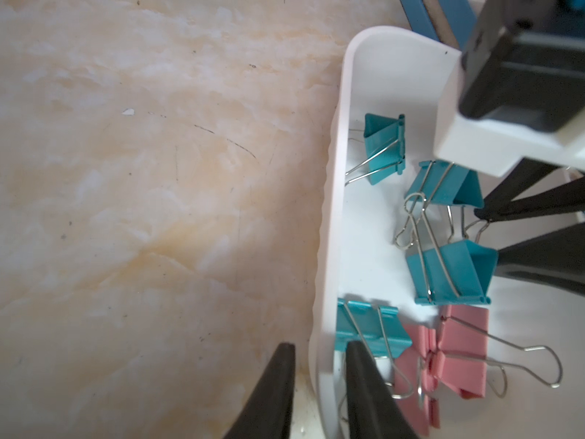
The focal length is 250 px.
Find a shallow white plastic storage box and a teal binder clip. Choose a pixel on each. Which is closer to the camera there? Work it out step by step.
Shallow white plastic storage box: pixel (397, 66), depth ~ 18.8 cm
Teal binder clip: pixel (385, 147), depth ~ 16.4 cm
Comparison: 16.4 < 18.8
Answer: teal binder clip
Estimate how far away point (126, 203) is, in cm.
14.8
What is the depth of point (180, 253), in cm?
14.6
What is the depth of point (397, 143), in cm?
16.2
